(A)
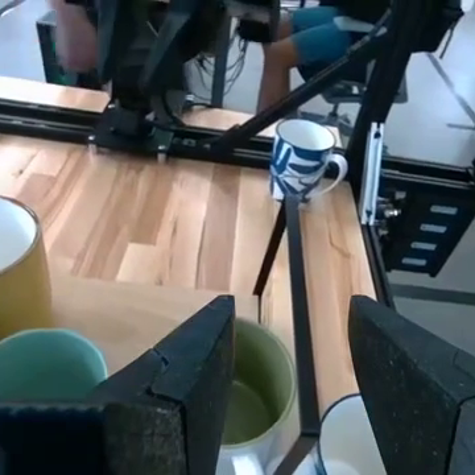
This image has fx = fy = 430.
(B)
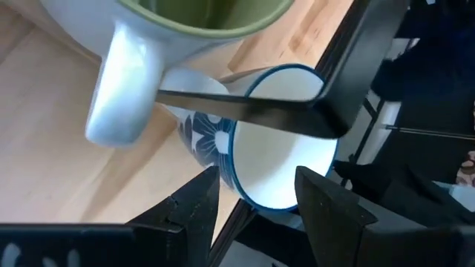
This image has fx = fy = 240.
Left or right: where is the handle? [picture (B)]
Left.

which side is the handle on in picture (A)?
Right.

